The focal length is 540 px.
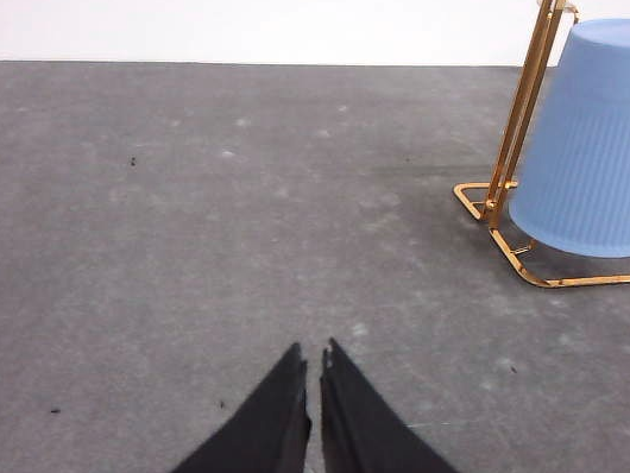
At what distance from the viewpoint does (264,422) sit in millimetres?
89

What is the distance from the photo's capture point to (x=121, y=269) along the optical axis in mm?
329

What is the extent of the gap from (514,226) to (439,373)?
0.17m

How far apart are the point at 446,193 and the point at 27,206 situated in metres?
0.31

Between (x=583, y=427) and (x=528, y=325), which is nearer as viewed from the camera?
(x=583, y=427)

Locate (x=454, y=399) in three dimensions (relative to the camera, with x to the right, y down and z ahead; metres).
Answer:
(0.067, 0.078, 0.261)

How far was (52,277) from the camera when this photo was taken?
32.0 cm

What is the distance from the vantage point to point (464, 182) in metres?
0.45

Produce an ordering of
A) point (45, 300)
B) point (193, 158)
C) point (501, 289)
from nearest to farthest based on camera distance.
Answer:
1. point (45, 300)
2. point (501, 289)
3. point (193, 158)

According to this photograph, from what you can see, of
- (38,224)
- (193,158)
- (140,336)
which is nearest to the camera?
(140,336)

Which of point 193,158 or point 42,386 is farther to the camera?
point 193,158

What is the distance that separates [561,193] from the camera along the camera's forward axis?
0.30m

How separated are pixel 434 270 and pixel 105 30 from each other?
530 mm

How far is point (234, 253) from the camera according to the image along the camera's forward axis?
0.35 meters

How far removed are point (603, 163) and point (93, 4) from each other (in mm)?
598

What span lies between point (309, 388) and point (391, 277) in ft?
0.76

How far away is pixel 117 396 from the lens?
251 mm

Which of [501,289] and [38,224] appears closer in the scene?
[501,289]

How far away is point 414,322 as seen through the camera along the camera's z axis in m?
0.30

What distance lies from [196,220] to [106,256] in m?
0.07

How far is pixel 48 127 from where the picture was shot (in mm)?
497

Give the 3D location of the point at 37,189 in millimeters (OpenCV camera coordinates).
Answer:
(-206, -35, 403)

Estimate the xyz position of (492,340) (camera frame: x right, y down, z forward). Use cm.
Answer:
(9.7, 5.7, 29.6)
